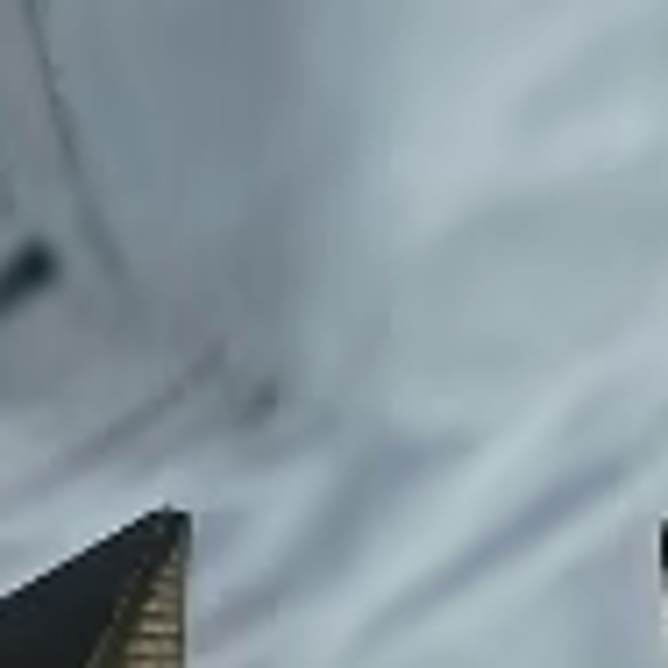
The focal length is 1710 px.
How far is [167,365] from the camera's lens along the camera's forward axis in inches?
8.32

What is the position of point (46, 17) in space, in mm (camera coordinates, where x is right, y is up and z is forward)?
(-30, 33, 181)

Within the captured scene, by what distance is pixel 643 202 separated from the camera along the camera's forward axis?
0.226m

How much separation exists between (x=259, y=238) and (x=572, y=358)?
0.056m

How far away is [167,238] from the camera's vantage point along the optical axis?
0.201 meters

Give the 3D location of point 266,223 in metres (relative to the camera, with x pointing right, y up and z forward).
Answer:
(-0.008, 0.013, 0.205)

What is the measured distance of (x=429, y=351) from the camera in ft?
0.748

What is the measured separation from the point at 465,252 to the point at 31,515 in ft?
0.209

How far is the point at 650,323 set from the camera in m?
0.242

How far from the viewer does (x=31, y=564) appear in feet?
0.715

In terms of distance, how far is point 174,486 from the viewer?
222 millimetres

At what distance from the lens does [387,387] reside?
0.748 feet

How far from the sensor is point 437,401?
0.233 meters

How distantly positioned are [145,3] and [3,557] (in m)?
0.074

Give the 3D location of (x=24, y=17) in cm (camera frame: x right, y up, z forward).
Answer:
(-3.2, 3.3, 18.0)
